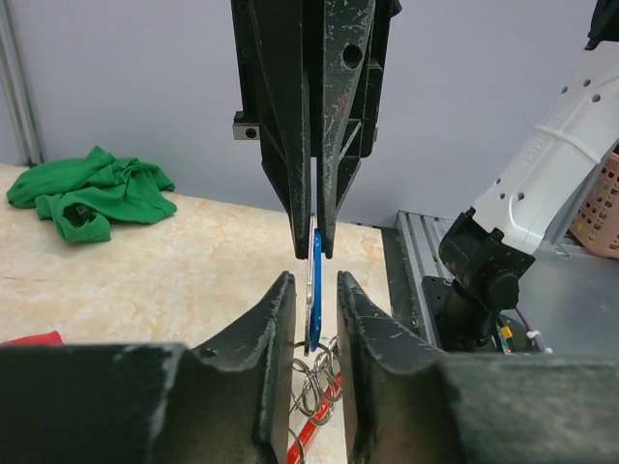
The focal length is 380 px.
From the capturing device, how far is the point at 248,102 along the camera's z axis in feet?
0.655

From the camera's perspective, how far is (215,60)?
63.6 centimetres

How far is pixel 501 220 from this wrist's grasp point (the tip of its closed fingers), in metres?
0.294

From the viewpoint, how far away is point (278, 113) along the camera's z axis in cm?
15.0

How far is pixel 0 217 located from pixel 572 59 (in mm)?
904

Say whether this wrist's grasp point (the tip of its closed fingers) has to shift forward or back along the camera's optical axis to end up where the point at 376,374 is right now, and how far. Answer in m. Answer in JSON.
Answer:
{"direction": "back", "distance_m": 0.092}

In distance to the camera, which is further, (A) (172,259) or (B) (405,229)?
(B) (405,229)

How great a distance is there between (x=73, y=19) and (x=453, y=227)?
0.687 meters

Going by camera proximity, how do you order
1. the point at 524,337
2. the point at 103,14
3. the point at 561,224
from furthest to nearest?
the point at 561,224 > the point at 103,14 > the point at 524,337

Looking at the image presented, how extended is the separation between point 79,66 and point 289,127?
0.695 meters

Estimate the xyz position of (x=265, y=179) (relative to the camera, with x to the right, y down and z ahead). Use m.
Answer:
(-0.095, -0.103, 0.732)

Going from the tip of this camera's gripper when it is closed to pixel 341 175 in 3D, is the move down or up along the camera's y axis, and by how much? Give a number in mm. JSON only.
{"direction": "up", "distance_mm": 48}

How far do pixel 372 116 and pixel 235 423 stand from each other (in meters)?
0.169

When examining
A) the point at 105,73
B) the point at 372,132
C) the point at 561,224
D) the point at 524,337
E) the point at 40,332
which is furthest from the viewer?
the point at 561,224

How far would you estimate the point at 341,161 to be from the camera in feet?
0.646

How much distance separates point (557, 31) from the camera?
1.893 ft

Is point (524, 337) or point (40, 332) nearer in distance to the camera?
point (40, 332)

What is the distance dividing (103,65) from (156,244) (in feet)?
1.171

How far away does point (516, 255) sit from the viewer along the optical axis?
1.241 ft

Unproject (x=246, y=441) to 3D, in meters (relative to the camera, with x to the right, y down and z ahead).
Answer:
(-0.012, 0.037, 0.067)

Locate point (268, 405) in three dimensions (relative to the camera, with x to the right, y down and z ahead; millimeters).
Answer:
(-10, 37, 81)

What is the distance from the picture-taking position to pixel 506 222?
370mm

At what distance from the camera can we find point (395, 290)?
0.556 metres

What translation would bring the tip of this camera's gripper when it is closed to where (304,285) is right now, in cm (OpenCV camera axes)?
(-1.5, 5.3, 36.6)

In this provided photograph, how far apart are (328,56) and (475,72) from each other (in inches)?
22.34

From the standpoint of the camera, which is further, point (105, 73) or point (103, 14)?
point (105, 73)

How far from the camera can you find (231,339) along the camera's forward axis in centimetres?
8.3
